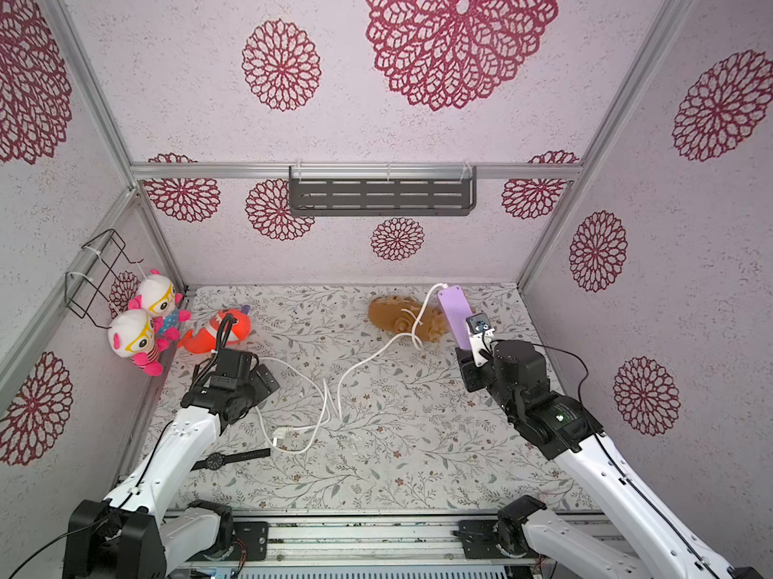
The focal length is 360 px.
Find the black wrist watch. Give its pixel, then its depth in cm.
(216, 460), 86.1 cm
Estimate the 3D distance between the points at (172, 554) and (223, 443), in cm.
39.4
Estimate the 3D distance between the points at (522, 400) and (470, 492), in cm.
41.6
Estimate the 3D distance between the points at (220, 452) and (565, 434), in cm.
73.1
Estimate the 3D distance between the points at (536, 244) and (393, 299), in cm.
50.8
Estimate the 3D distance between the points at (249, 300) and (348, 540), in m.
0.763
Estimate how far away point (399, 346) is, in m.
1.087
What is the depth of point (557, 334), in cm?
113.4
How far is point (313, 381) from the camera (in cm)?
100.2
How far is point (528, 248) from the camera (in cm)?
116.9
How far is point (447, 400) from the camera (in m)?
0.972
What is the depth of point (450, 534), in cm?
77.3
